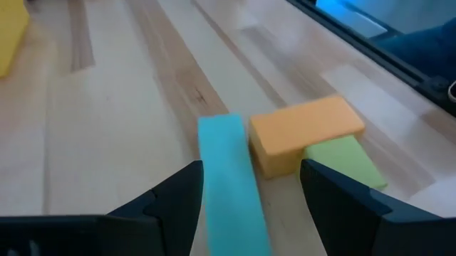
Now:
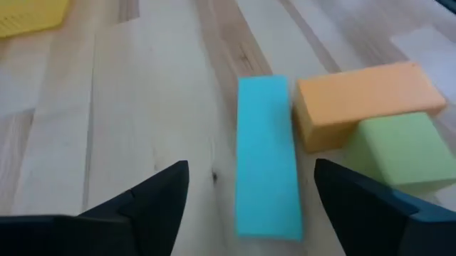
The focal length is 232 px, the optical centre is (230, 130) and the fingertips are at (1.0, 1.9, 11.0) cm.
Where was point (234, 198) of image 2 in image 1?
[204, 232]
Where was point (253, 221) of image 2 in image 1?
[224, 251]
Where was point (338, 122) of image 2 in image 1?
[288, 150]
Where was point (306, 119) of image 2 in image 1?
[262, 151]
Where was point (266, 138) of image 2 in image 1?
[229, 172]
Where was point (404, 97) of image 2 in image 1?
[336, 124]
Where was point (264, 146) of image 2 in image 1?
[228, 179]
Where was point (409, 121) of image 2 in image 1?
[342, 143]
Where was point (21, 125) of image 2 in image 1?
out of view
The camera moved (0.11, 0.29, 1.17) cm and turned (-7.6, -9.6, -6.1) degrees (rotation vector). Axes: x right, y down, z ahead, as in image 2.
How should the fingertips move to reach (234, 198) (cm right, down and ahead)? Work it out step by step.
Match in image 1: (204, 232)
Lens distortion: small
Corrected for the turn = (204, 232) rotated by (7.6, 9.6, 6.1) degrees = (235, 195)
Disparity in y = 195 − 198 = -3 px, too small to triangulate
Estimated depth ≈ 12.1 cm
Right of the camera = (x − centre x) × depth / focal length = (234 − 230) × 12.1 / 232 = 0.2 cm
Down from the camera = (y − centre y) × depth / focal length = (198 − 130) × 12.1 / 232 = 3.5 cm
Offset = (right, down, depth) − fingertips = (0.2, 3.5, 12.1) − (1.0, 1.9, 11.0) = (-0.8, 1.6, 1.1) cm
Is that point where the fingertips would close? no
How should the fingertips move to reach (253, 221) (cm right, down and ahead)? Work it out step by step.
Match in image 1: (224, 251)
Lens distortion: small
Corrected for the turn = (224, 251) rotated by (7.6, 9.6, 6.1) degrees = (252, 215)
Disparity in y = 215 − 221 = -6 px, too small to triangulate
Estimated depth ≈ 10.0 cm
Right of the camera = (x − centre x) × depth / focal length = (253 − 230) × 10.0 / 232 = 1.0 cm
Down from the camera = (y − centre y) × depth / focal length = (221 − 130) × 10.0 / 232 = 3.9 cm
Offset = (right, down, depth) − fingertips = (1.0, 3.9, 10.0) − (1.0, 1.9, 11.0) = (0.0, 2.0, -1.0) cm
Is that point where the fingertips would close? maybe
